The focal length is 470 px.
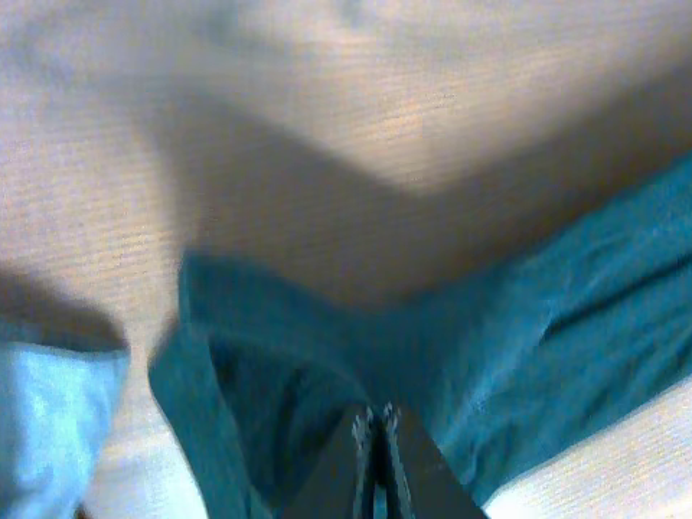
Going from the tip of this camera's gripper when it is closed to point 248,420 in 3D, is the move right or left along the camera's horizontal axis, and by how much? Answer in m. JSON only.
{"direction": "left", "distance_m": 0.057}

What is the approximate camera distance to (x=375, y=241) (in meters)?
0.310

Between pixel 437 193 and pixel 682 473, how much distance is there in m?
0.277

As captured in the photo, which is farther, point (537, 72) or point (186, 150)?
point (537, 72)

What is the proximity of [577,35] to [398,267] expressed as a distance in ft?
0.788

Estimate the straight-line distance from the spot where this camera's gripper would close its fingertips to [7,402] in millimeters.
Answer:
208

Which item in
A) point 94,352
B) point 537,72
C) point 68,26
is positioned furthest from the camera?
point 537,72

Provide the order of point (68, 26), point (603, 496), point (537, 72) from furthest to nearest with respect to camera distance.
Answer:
point (537, 72) → point (603, 496) → point (68, 26)

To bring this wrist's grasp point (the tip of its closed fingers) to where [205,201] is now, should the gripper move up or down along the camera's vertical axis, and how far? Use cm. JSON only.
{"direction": "up", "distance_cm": 7.0}

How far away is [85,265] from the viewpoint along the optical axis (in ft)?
0.920

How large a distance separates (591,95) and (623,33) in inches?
2.65

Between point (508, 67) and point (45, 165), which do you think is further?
point (508, 67)

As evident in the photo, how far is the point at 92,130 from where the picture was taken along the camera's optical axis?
0.290m

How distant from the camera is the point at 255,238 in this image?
0.298 metres

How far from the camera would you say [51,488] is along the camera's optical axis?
0.238 m

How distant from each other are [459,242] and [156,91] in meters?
0.218

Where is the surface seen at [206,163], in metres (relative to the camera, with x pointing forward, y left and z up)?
(0.298, 0.086, 0.060)

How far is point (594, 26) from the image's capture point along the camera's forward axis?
360 mm

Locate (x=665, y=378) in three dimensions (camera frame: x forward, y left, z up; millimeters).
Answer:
(327, -236, -88)

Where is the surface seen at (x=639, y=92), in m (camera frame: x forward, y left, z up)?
(0.360, -0.238, 0.135)

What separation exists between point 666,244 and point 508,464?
195 millimetres

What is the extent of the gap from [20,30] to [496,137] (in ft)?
1.013

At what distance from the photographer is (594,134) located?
0.348m

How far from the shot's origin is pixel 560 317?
1.036ft

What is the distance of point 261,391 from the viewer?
9.89 inches

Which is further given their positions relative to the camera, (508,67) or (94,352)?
(508,67)

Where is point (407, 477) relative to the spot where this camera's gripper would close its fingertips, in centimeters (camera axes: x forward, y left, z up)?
(-3.2, -0.2, 0.4)
